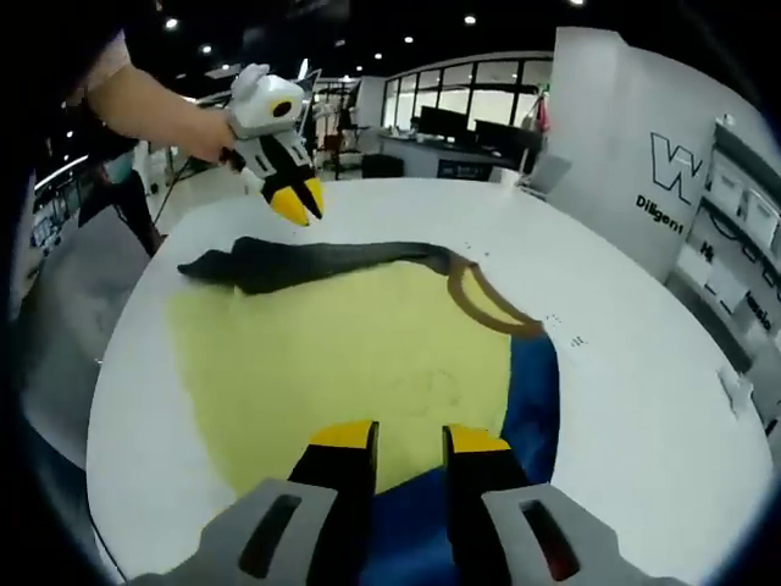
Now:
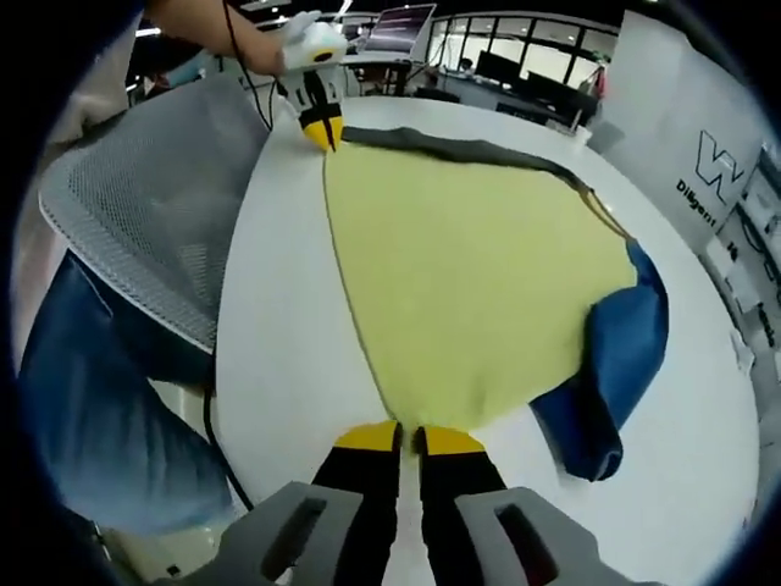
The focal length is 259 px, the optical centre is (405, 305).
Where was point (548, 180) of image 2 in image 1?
[385, 280]
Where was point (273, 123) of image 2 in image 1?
[158, 246]
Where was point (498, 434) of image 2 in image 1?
out of view
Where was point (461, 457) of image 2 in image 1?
on the gripper
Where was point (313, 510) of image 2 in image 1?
on the gripper
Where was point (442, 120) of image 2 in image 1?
hidden
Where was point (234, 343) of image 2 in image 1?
out of view
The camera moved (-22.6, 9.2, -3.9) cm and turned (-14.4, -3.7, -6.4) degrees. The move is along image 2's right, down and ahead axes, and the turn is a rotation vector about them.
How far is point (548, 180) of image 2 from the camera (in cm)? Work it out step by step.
Match in image 1: (385, 280)
Lens distortion: too large to triangulate
Estimated depth: about 33.4 cm
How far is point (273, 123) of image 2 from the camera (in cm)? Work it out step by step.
Match in image 1: (158, 246)
Lens distortion: too large to triangulate
Estimated depth: about 37.8 cm
